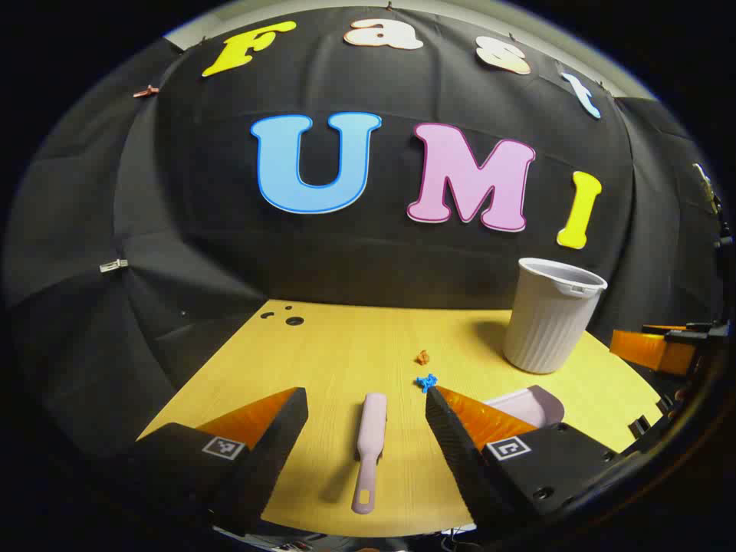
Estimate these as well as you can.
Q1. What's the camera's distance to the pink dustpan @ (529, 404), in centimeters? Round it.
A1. About 31 cm

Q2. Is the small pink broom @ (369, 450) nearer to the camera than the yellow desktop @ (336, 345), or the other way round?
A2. The small pink broom

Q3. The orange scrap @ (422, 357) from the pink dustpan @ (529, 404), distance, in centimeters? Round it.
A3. About 26 cm

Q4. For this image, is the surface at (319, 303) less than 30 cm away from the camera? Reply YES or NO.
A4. NO

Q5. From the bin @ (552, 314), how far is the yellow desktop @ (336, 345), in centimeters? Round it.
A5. About 46 cm

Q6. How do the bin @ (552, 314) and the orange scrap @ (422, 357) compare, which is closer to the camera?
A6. The bin

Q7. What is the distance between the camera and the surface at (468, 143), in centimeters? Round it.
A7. About 46 cm

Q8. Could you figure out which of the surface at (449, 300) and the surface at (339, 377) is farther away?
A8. The surface at (449, 300)

